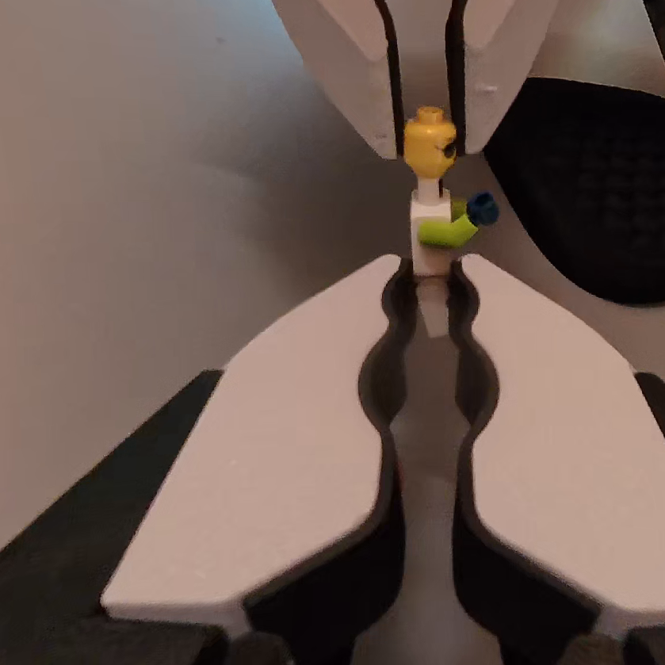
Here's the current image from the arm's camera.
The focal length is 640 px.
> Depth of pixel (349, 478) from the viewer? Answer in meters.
0.078
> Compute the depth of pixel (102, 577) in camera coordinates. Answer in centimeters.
7.1
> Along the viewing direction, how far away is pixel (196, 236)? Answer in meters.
0.203
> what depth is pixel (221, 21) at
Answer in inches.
10.1
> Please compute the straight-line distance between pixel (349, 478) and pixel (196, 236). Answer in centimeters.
13.9
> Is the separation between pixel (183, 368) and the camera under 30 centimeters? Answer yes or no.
yes
